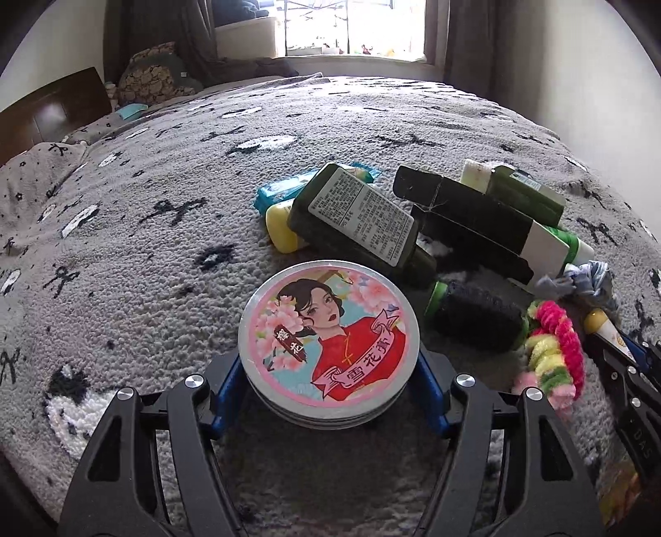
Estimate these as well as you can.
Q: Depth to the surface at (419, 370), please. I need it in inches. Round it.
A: 3 inches
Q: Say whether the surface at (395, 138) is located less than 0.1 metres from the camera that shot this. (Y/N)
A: N
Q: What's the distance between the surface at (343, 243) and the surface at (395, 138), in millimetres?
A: 248 millimetres
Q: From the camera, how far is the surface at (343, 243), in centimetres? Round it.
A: 12 centimetres
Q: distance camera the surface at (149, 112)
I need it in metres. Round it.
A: 0.81 metres
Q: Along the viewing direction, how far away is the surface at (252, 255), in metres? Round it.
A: 0.15 metres
